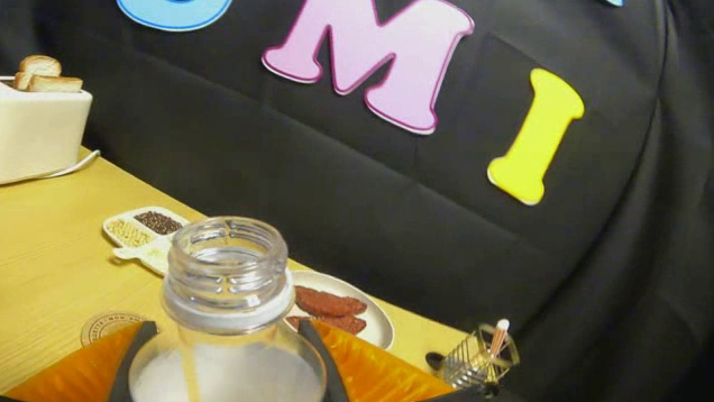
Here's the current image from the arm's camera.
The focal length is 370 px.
How far does the camera sit from the pale wooden counter at pixel (x=10, y=284)? Reply in plain English.
Answer: From the viewpoint of this photo, the pale wooden counter at pixel (x=10, y=284) is 23.0 centimeters away.
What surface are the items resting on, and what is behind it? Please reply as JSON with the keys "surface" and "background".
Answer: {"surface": "light wooden tabletop", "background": "black cloth with colourful letters"}
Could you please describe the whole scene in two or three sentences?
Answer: An open, clear bottle is between the orange and black fingers of a gripper, above a light wooden surface. Around it are a white toaster with bread in it, a divided white dish of small grains, a white plate with reddish-brown food, and a small wire holder. Behind them hangs a black cloth with large colourful letters, including a pink M and a yellow I.
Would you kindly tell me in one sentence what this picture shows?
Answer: The picture shows a gripper around an open clear bottle at a wooden table set with food and a toaster, in front of a black cloth decorated with colourful letters.
